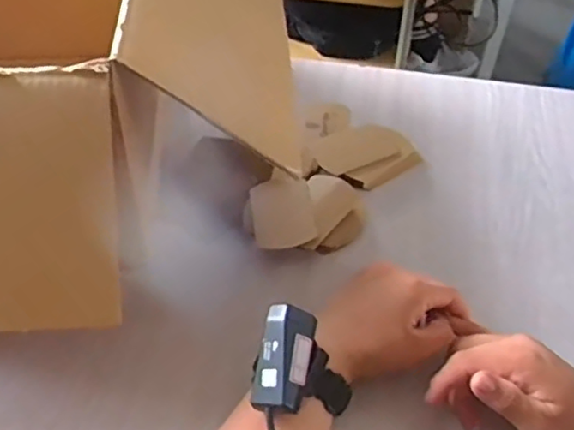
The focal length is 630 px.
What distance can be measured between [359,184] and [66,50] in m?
0.430

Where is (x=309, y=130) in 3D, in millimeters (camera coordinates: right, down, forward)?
(26, -100, 739)

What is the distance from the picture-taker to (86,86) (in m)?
0.429

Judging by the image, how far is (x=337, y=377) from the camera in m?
0.463

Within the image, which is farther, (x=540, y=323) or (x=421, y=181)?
(x=421, y=181)

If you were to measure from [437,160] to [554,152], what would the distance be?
0.455 feet

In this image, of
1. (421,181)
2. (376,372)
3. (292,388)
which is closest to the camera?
(292,388)

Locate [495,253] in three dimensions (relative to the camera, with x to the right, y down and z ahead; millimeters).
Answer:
(201, 37, 604)

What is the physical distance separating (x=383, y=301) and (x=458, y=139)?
1.078 feet

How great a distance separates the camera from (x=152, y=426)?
1.585 feet

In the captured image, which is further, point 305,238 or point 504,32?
point 504,32

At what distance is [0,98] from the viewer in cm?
42.5

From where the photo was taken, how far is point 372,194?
25.88 inches

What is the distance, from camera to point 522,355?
44.3 centimetres

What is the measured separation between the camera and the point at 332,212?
0.621 metres

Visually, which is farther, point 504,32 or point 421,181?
point 504,32

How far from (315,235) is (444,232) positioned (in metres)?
0.133

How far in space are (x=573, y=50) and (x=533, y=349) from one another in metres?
1.769

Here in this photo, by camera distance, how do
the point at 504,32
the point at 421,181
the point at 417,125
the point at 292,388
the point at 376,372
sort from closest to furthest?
the point at 292,388 → the point at 376,372 → the point at 421,181 → the point at 417,125 → the point at 504,32

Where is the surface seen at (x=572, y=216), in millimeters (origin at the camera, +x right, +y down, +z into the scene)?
(294, 1, 647)

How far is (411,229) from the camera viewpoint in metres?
0.627

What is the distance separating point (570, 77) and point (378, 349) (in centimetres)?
192.0

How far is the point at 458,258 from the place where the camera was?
1.982 feet
